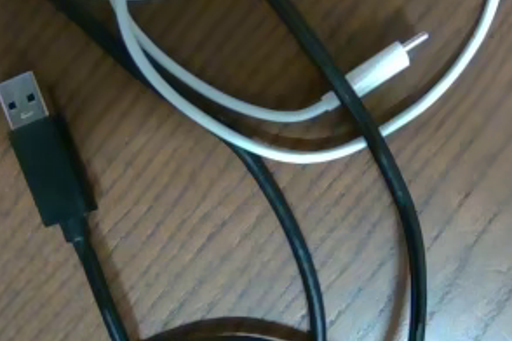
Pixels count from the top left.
Prompt: Would the black USB plug make it through a 2.6 cm-wide passage? Return a boolean. If something is missing from the image, reply 'skip'.
Response: True

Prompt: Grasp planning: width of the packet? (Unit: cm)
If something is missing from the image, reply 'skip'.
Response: skip

